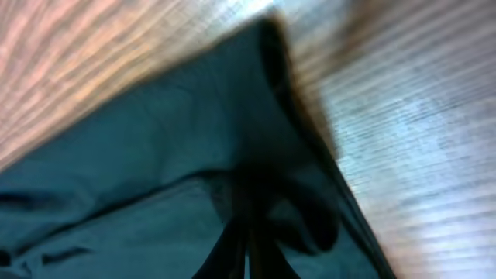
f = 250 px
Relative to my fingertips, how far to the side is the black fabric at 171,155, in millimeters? 40 to the left
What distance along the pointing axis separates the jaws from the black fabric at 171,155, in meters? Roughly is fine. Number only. 0.05
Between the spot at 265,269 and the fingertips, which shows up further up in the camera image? the fingertips
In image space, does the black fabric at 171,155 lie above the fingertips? yes
